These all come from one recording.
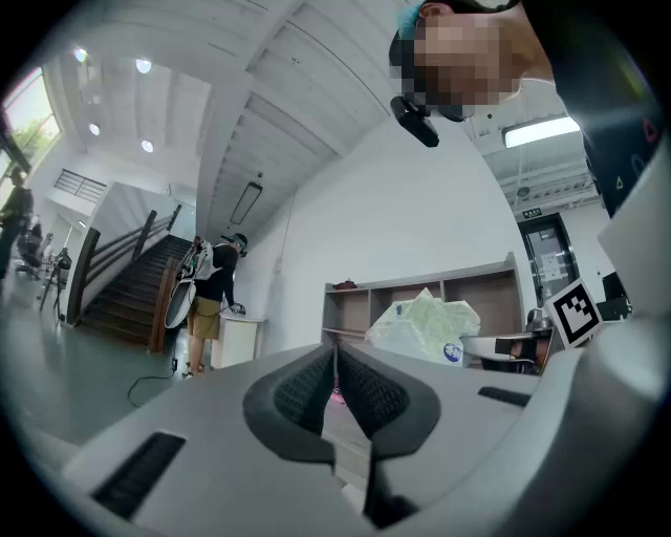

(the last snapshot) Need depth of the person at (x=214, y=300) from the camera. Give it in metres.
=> 1.43 m
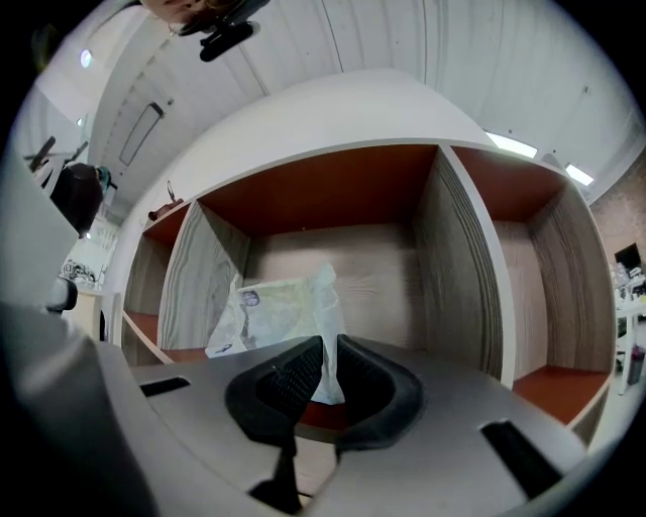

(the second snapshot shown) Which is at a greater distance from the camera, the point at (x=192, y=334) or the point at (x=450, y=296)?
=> The point at (x=192, y=334)
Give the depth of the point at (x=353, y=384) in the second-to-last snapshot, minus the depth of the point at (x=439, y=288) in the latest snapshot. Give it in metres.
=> -0.05 m
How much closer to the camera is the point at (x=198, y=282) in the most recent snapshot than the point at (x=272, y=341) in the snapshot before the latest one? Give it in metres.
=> 1.48 m
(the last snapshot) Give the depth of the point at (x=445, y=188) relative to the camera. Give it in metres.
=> 0.10 m
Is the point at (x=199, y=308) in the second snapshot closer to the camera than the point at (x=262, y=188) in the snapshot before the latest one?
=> Yep
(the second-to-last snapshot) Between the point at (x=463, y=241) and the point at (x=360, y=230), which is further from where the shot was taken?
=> The point at (x=360, y=230)
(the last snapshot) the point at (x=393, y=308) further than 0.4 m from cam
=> Nope
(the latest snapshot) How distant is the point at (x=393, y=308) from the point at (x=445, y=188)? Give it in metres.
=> 0.15 m
